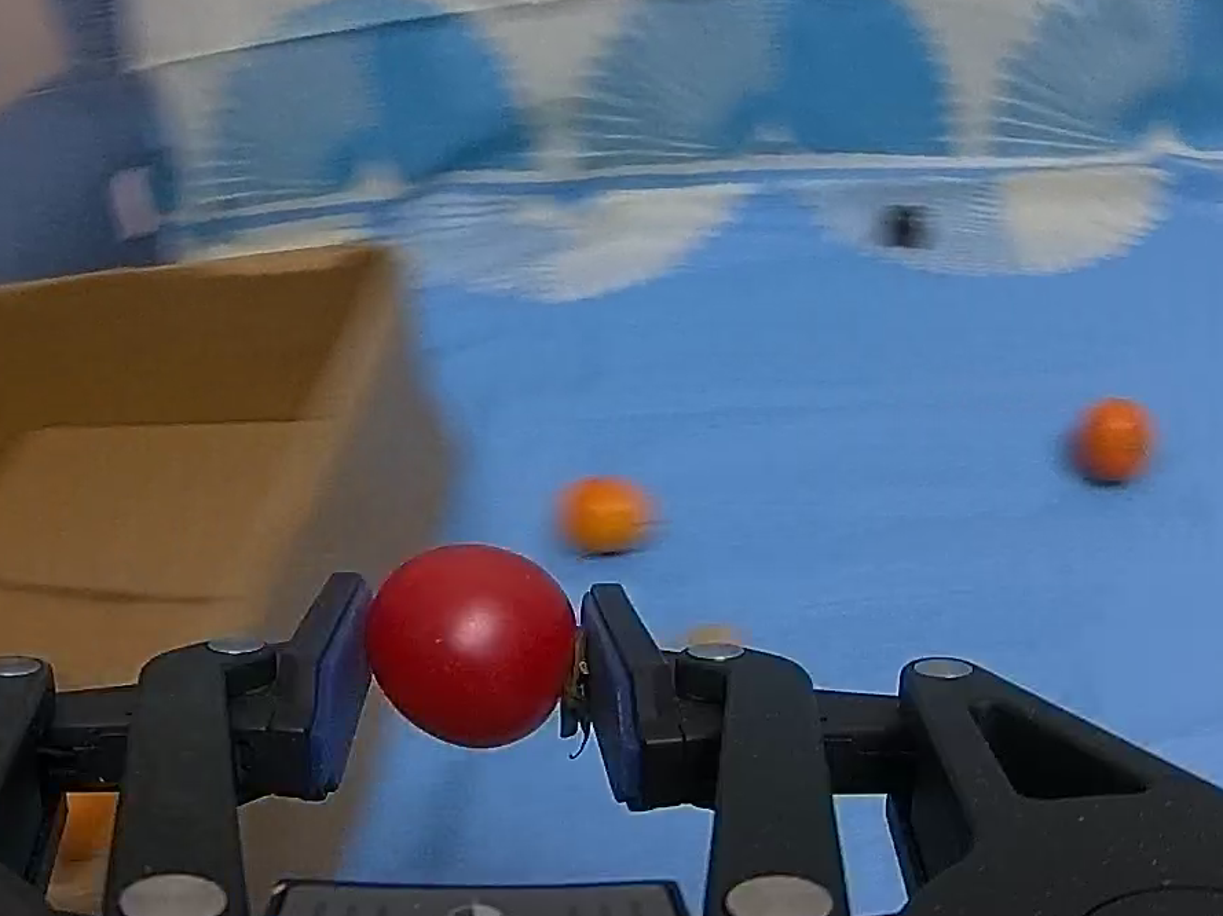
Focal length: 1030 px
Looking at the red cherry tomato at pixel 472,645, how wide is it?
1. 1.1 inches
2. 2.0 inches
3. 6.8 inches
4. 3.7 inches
1.
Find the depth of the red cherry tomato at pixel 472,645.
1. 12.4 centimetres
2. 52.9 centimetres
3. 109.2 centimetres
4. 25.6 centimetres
1.
